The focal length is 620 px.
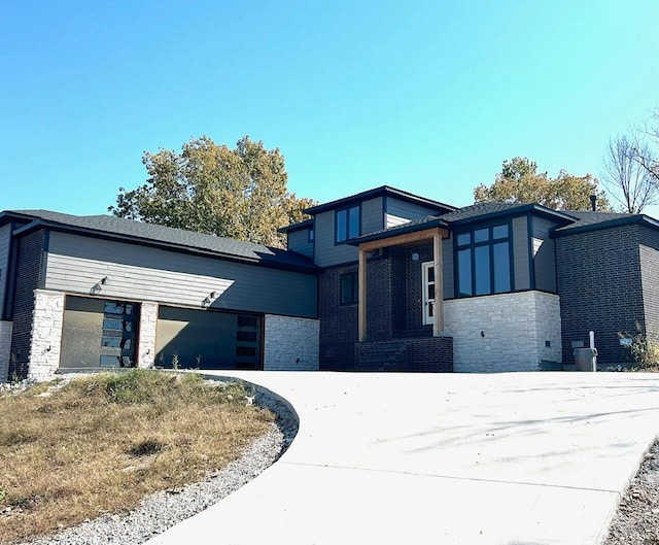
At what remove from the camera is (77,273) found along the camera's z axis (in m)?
16.1

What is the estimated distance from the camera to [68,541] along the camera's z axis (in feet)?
14.9

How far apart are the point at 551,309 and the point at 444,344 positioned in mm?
2864

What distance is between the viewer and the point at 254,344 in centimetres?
2000

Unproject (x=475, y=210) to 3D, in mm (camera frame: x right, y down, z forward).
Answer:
(4332, -1837, 18547)

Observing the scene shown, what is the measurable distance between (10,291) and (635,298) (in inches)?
624

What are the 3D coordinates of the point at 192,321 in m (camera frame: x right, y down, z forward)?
(-4.06, 1.46, 18.44)

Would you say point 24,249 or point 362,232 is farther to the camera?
point 362,232

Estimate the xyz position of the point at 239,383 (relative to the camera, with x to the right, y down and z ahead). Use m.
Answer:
(-1.47, 1.81, 10.18)

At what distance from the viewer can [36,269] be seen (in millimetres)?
15758

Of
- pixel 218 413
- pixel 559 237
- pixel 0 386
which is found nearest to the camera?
pixel 218 413

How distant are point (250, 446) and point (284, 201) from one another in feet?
107

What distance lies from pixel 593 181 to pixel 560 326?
868 inches

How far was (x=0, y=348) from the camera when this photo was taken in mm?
16141

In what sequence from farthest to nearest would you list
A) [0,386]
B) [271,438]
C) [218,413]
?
1. [0,386]
2. [218,413]
3. [271,438]

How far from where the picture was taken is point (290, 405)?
803cm

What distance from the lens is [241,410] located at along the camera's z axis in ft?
27.2

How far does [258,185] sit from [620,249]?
83.5 ft

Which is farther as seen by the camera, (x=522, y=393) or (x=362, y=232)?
(x=362, y=232)

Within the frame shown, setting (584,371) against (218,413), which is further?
(584,371)

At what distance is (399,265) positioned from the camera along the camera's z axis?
63.9 ft

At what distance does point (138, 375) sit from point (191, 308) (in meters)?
7.82

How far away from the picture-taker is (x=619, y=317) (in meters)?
15.0
